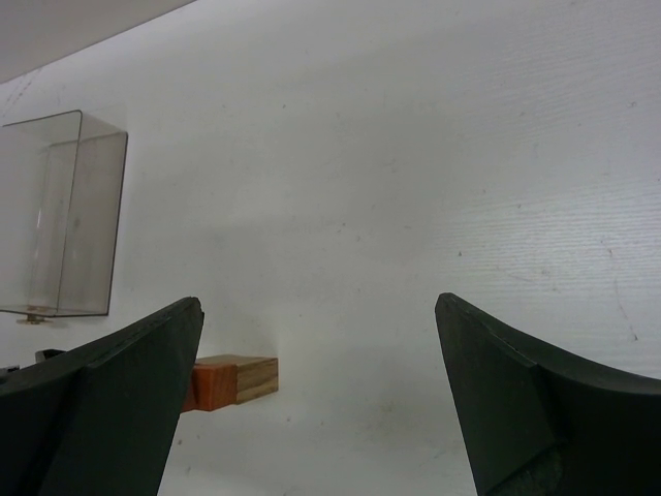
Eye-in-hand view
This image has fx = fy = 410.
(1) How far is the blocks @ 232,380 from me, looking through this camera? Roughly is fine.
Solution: The distance from the camera to the blocks @ 232,380 is 0.31m.
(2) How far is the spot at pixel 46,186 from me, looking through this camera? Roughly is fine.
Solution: The distance from the camera to the spot at pixel 46,186 is 0.55m.
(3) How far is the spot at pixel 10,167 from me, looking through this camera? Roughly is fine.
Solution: The distance from the camera to the spot at pixel 10,167 is 0.59m.
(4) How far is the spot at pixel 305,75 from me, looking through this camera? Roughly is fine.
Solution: The distance from the camera to the spot at pixel 305,75 is 0.39m.
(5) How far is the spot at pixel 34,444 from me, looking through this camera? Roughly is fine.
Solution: The distance from the camera to the spot at pixel 34,444 is 0.07m.
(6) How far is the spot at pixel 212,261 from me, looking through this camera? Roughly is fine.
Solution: The distance from the camera to the spot at pixel 212,261 is 0.41m.
